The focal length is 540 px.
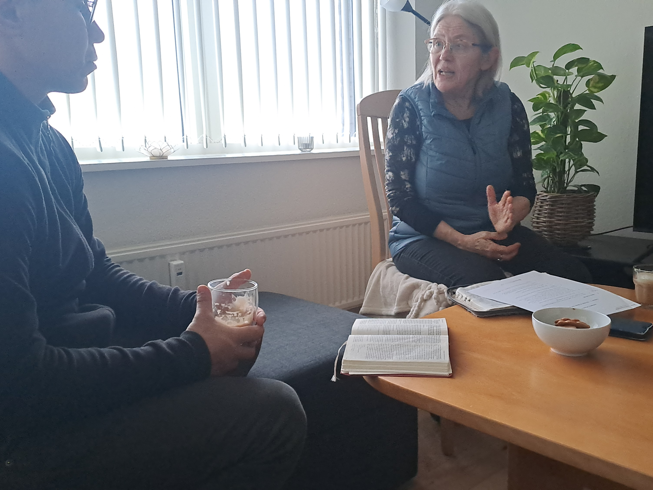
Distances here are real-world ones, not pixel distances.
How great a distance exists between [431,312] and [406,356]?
2.24 feet

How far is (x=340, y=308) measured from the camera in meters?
2.21

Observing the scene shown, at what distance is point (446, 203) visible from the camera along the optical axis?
1.78 m

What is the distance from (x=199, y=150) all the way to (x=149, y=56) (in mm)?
373

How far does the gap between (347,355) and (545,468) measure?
38 cm

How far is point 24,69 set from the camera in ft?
2.87

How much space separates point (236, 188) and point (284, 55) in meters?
0.61

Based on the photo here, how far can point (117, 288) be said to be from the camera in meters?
1.20

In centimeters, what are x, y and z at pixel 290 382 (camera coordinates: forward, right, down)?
(119, -8, 30)

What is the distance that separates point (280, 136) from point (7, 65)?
1.48 meters

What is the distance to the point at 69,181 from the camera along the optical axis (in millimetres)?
1137

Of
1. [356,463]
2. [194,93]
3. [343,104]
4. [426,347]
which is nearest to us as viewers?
[426,347]

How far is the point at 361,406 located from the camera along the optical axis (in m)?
1.29

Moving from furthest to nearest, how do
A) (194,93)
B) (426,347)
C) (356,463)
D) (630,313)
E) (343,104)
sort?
1. (343,104)
2. (194,93)
3. (356,463)
4. (630,313)
5. (426,347)

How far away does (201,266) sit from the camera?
78.2 inches

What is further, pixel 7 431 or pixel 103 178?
pixel 103 178

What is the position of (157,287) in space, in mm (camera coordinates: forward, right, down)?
(1220, -369, 94)

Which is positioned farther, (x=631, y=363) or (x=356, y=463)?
(x=356, y=463)

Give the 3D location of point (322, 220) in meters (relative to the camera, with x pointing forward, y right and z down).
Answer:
(2.33, -0.02, -0.10)

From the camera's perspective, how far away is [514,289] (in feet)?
3.92

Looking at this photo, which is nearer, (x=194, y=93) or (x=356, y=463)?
(x=356, y=463)

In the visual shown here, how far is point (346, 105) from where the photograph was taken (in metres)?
2.51

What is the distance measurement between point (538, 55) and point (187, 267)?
6.10 ft
